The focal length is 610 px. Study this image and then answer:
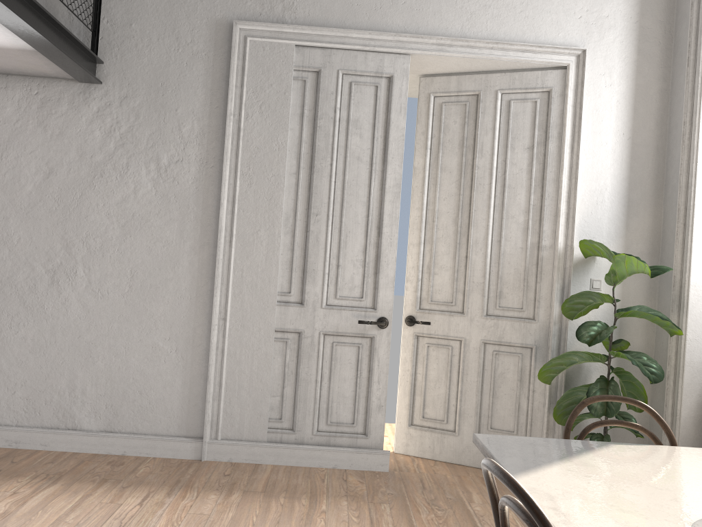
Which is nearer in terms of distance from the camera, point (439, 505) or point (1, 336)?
point (439, 505)

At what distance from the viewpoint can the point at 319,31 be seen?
13.4ft

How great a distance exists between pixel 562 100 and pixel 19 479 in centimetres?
414

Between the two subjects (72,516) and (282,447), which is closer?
(72,516)

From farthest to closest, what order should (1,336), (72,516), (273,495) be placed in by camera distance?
(1,336)
(273,495)
(72,516)

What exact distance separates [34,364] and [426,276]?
2760 mm

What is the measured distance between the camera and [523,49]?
4.11 meters

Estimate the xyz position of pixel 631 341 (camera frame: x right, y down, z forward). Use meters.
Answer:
(1.90, 0.49, 4.13)

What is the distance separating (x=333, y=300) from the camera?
4.13 m

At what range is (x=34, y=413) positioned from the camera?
13.2 ft

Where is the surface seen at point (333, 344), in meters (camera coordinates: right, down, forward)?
(-0.12, 0.51, 4.12)

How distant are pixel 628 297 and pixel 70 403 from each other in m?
3.83

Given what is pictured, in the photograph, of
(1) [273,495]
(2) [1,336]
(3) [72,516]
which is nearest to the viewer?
(3) [72,516]

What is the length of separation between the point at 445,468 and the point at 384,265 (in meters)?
1.48

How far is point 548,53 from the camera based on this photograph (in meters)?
4.13

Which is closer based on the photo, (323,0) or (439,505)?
(439,505)

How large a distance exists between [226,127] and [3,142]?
149cm

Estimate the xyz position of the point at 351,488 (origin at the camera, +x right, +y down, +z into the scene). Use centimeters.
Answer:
(0, 134, 370)

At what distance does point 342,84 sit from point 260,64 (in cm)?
56

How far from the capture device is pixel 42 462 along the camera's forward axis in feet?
12.4

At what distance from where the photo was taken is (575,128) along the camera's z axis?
4119 mm

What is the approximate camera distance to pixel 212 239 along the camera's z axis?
13.4 feet

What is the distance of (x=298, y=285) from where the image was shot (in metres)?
4.12
